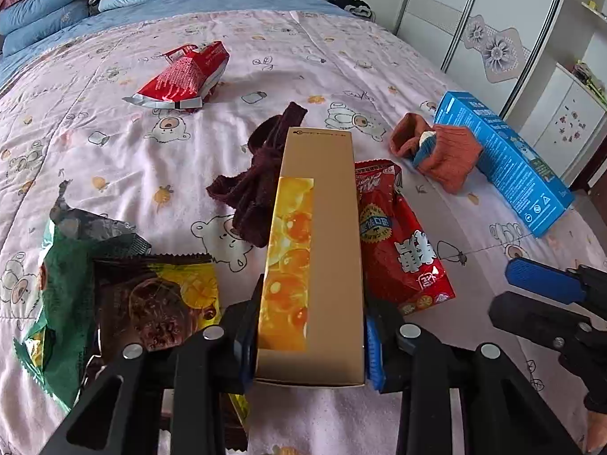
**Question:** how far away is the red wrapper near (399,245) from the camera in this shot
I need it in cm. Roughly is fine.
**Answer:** Its depth is about 13 centimeters.

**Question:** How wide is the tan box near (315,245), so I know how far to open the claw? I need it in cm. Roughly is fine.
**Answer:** I'd put it at 3 centimeters.

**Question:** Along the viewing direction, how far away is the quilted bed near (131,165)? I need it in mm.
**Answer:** Roughly 171 millimeters.

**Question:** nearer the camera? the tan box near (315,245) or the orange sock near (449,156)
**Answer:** That would be the tan box.

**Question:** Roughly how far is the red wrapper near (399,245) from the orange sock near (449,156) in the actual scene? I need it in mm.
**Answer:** It's about 108 millimeters.

